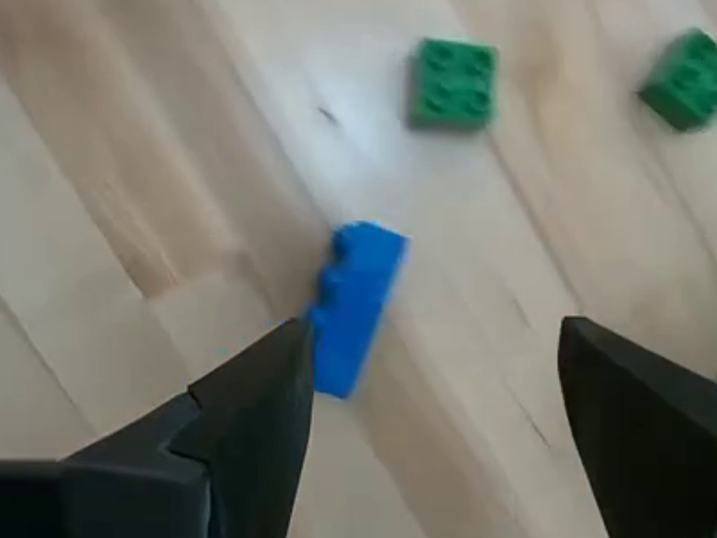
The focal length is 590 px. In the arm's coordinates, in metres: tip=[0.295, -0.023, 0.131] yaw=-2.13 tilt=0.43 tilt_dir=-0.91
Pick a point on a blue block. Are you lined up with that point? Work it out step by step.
Blue block: at (368, 250)
Where the gripper would land: (360, 308)
Gap right in the image ≈ 0.003 m
Gap up in the image ≈ 0.022 m
Image right, in the arm's axes = (cos(yaw), sin(yaw)) = (cos(-2.13), sin(-2.13)) = (-0.531, -0.848)
Image up, in the arm's axes = (-sin(yaw), cos(yaw)) = (0.848, -0.531)
Move = gap right × image right + gap up × image up = 0.003 × (-0.531, -0.848) + 0.022 × (0.848, -0.531) = (0.017, -0.014) m
Goal = tip + move = (0.295, -0.023) + (0.017, -0.014) = (0.312, -0.037) m
Distance to move = √(0.017² + (-0.014)²) = 0.022 m
Lined up (within 0.02 m)? 0.022 ≥ 0.02, so no
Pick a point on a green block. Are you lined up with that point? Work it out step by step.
Green block: at (696, 78)
Where the gripper would land: (360, 308)
Gap right in the image ≈ 0.149 m
Gap up in the image ≈ 0.100 m
Image right, in the arm's axes = (cos(yaw), sin(yaw)) = (cos(-2.13), sin(-2.13)) = (-0.531, -0.848)
Image up, in the arm's axes = (-sin(yaw), cos(yaw)) = (0.848, -0.531)
Move = gap right × image right + gap up × image up = 0.149 × (-0.531, -0.848) + 0.100 × (0.848, -0.531) = (0.006, -0.179) m
Goal = tip + move = (0.295, -0.023) + (0.006, -0.179) = (0.301, -0.202) m
Distance to move = √(0.006² + (-0.179)²) = 0.179 m
Lined up (within 0.02 m)? 0.179 ≥ 0.02, so no
